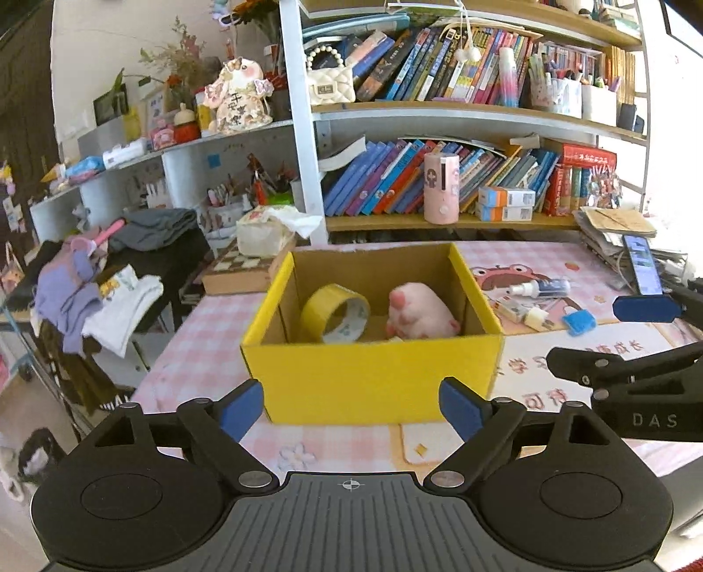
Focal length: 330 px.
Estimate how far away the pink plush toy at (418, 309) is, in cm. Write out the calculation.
Physical size ~ 8.0 cm
Edges: (388, 312), (448, 308)
Size in pixels = sqrt((448 - 388)**2 + (312 - 308)**2) = 60 px
Depth = focal length * physical size / size in pixels = 330 * 8.0 / 60 = 44.0 cm
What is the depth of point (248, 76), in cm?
57.5
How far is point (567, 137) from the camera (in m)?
0.802
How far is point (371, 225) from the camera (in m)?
0.782
